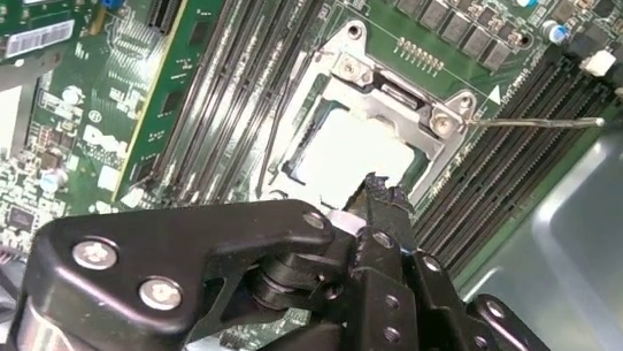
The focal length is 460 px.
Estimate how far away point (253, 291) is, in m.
0.107
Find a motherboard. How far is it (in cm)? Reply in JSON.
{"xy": [206, 82], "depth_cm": 18.9}
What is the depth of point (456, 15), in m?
0.173
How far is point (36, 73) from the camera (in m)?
0.156
